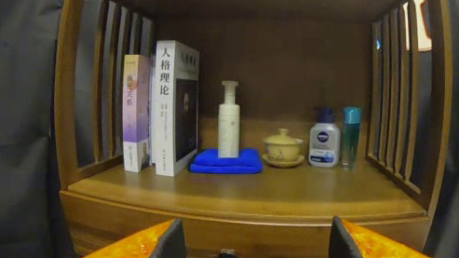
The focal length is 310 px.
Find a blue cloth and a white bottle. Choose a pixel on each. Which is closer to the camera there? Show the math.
Blue cloth: at (206, 164), depth ≈ 54.5 cm
White bottle: at (226, 111), depth ≈ 60.5 cm
Depths: 54.5 < 60.5
Closer to the camera: blue cloth
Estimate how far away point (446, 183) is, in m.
1.056
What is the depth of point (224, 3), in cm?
57.6
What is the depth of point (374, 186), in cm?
47.0
